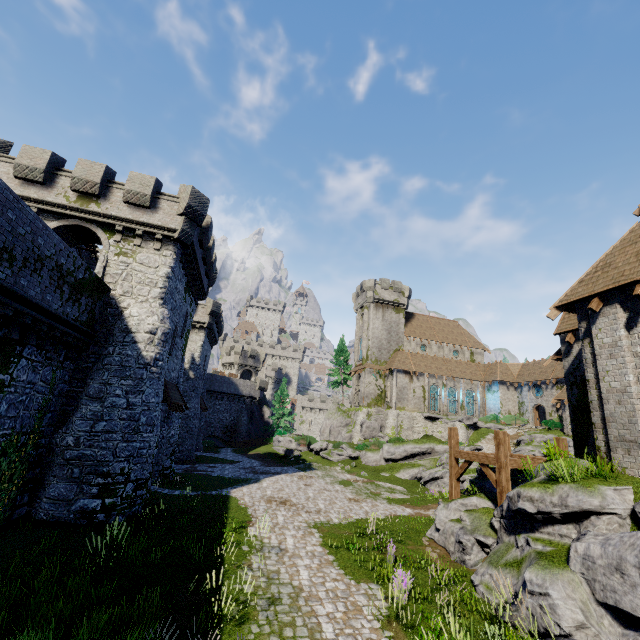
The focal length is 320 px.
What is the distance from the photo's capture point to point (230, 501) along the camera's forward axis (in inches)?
703

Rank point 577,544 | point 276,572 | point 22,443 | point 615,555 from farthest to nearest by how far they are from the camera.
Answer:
point 22,443
point 276,572
point 577,544
point 615,555

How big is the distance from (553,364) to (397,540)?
1576 inches

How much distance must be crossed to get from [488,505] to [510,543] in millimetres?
3243

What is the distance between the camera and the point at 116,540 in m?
11.8

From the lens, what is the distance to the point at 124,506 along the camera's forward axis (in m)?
14.0

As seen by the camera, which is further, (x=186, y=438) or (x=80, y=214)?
(x=186, y=438)

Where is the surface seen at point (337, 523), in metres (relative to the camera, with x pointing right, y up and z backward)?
(0.85, -9.89, -15.55)

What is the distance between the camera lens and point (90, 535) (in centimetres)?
1189

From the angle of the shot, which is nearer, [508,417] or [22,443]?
[22,443]

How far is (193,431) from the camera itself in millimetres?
33469

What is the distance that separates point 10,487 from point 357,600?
12931mm

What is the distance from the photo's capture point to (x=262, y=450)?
43.3m

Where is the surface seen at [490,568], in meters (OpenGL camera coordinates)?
(5.44, -7.94, -10.22)

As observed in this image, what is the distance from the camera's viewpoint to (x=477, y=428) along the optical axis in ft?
137

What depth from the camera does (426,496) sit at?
2419 centimetres

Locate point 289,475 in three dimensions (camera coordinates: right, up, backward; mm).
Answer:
(-2620, -13356, -27484)

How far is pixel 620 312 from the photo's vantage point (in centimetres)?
1070

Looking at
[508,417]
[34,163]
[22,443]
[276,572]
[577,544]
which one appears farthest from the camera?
[508,417]

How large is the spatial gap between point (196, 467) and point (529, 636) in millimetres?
27338

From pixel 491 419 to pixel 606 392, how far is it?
128 ft

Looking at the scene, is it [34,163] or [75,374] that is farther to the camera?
[34,163]

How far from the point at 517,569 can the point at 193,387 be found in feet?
104
